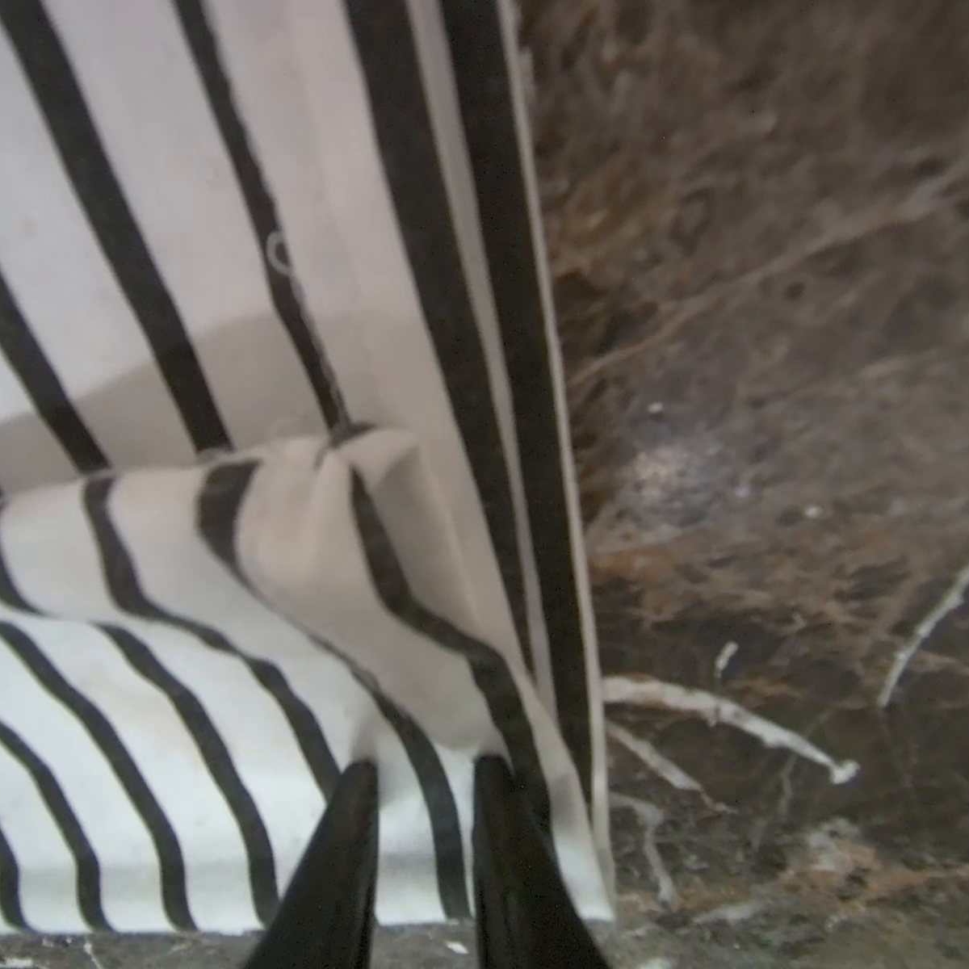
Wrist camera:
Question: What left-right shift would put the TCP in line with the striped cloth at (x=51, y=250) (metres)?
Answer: 0.043 left

